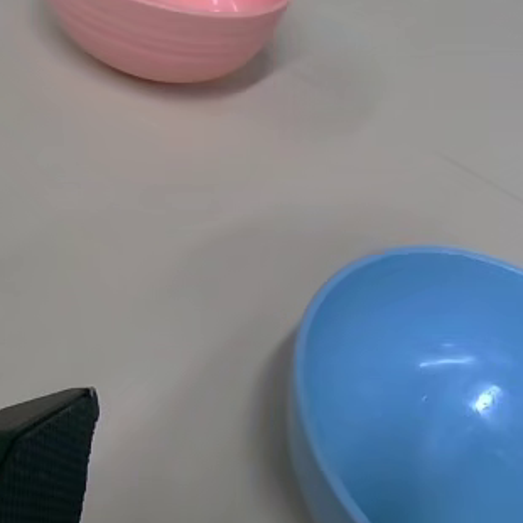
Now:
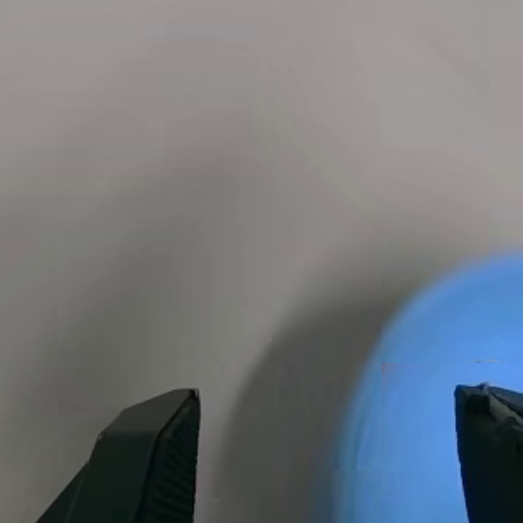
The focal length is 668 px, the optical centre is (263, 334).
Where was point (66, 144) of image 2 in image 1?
[182, 214]
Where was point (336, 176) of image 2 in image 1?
[363, 247]
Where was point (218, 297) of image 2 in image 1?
[267, 305]
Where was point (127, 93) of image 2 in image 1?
[224, 190]
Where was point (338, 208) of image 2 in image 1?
hidden
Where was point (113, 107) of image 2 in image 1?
[215, 197]
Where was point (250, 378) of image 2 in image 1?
[282, 350]
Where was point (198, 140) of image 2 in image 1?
[267, 219]
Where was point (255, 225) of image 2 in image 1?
[299, 269]
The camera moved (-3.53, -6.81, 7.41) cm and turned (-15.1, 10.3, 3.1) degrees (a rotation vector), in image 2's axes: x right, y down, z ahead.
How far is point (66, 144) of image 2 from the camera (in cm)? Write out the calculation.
In image 1: (182, 214)
Lens distortion: small
Corrected for the turn = (182, 214) rotated by (15.1, -10.3, -3.1) degrees = (29, 17)
Disparity in y = 17 - 144 = -127 px
Pixels from centre = 17 - 334 = -317 px
Depth = (focal length * move down - pixels from centre * move ahead) / disparity = (668 * (-6.81) - (-317) * 7.41) / (-127) = (-4549.08 - (-2348.97)) / (-127) = -2200.11 / (-127) = 17.3 cm
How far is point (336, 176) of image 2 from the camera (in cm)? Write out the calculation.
In image 1: (363, 247)
Lens distortion: small
Corrected for the turn = (363, 247) rotated by (15.1, -10.3, -3.1) degrees = (234, 56)
Disparity in y = 56 - 176 = -120 px
Pixels from centre = 56 - 334 = -278 px
Depth = (focal length * move down - pixels from centre * move ahead) / disparity = (668 * (-6.81) - (-278) * 7.41) / (-120) = (-4549.08 - (-2059.98)) / (-120) = -2489.1 / (-120) = 20.7 cm
